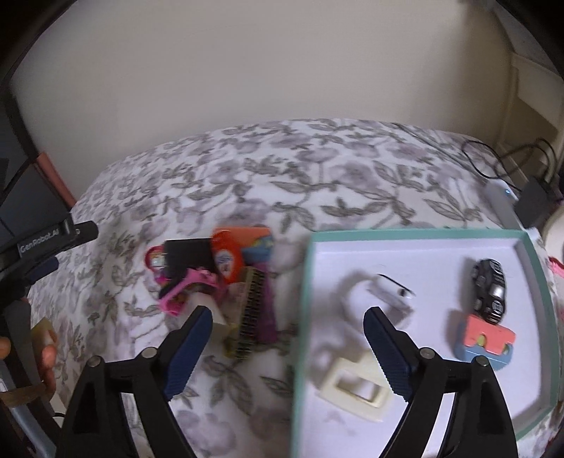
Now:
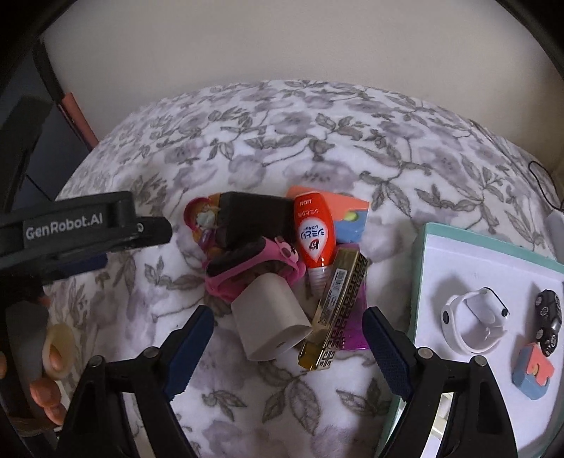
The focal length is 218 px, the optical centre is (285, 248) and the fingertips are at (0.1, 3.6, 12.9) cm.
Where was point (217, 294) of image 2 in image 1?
[167, 312]
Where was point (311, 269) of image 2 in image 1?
[228, 285]
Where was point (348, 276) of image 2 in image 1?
[247, 286]
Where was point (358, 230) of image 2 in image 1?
[263, 252]
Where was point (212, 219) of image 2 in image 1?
[163, 261]
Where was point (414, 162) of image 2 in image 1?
[323, 182]
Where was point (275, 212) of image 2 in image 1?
[198, 250]
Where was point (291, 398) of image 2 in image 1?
[228, 386]
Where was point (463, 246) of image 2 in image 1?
[361, 245]
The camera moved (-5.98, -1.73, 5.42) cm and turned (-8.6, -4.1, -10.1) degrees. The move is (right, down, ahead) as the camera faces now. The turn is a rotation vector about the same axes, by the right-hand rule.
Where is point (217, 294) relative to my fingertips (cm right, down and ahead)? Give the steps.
In image 1: (167, 312)
Lens distortion: too large to triangulate
Depth by eye ≈ 13.7 cm
Right of the camera ≈ -4.5 cm
Down from the camera ≈ 3.1 cm
Offset = (right, down, depth) - fingertips = (-4.5, 3.1, 13.7) - (0.1, 3.6, 12.9) = (-4.6, -0.5, 0.8) cm
Would closing now pinch that exact spot? maybe
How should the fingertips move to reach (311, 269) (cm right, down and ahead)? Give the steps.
In image 1: (228, 285)
Lens distortion: small
With the camera's turn undone = (228, 285) rotated by (8.6, 4.1, 10.1) degrees = (242, 243)
Disparity in x = 242 - 311 = -69 px
Pixels from centre = 242 - 285 = -43 px
Depth = (focal length · move right - pixels from centre · move ahead) / disparity = (218 · (-5.98) - (-43) · 5.42) / (-69) = (-1303.64 - (-233.06)) / (-69) = -1070.58 / (-69) = 15.5 cm
Right of the camera = (x - centre x) · depth / focal length = (311 - 285) · 15.5 / 218 = 1.8 cm
Down from the camera = (y - centre y) · depth / focal length = (269 - 248) · 15.5 / 218 = 1.5 cm
Offset = (right, down, depth) - fingertips = (1.8, 1.5, 15.5) - (0.1, 3.6, 12.9) = (1.7, -2.1, 2.6) cm
Would closing now pinch that exact spot? no
